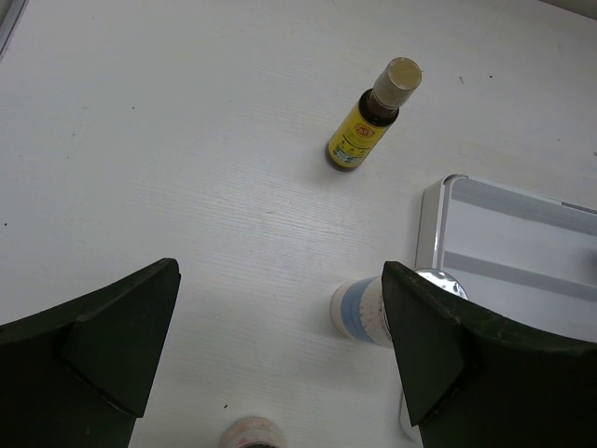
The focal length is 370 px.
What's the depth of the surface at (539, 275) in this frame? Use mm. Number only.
414

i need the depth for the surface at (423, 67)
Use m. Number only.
0.460

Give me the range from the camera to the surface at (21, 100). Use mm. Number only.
368

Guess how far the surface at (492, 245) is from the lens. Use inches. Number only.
16.3

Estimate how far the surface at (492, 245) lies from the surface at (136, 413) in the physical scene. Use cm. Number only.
41.1

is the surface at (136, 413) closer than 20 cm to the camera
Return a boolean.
True

